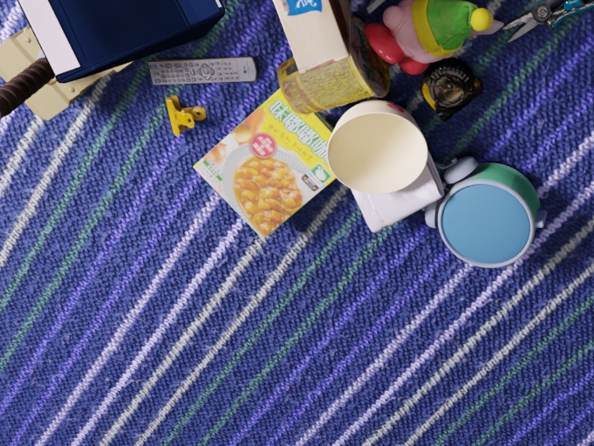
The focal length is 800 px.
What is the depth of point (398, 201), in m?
0.995
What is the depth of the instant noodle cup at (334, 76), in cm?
93.8
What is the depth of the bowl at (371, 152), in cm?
96.1
